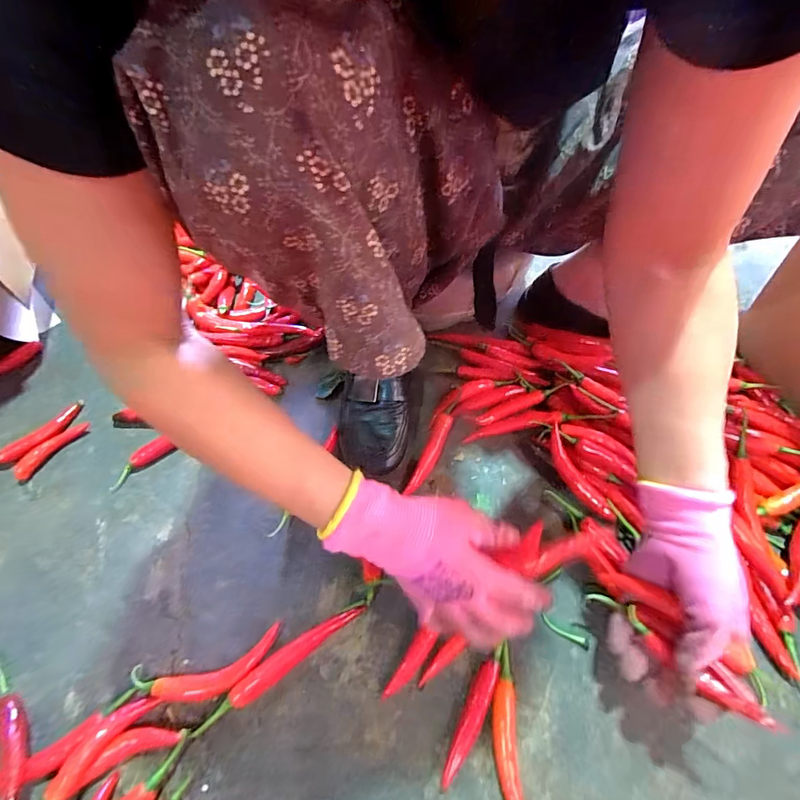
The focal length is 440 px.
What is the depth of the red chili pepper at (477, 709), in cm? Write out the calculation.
Opposite edges: (495, 650), (447, 789)
Actual size ≈ 13.0 cm
Size in pixels = √((495 - 447)² + (789 - 650)²) = 147 px
Depth = focal length × actual size / size in pixels = 440 × 13.0 / 147 = 38.9 cm
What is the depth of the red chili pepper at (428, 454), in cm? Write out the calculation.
Opposite edges: (447, 414), (411, 494)
Actual size ≈ 10.6 cm
Size in pixels = √((447 - 411)² + (494 - 414)²) = 88 px
Depth = focal length × actual size / size in pixels = 440 × 10.6 / 88 = 53.0 cm
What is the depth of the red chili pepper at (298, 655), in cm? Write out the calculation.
Opposite edges: (233, 708), (358, 605)
Actual size ≈ 15.4 cm
Size in pixels = √((358 - 233)² + (708 - 605)²) = 162 px
Depth = focal length × actual size / size in pixels = 440 × 15.4 / 162 = 41.8 cm
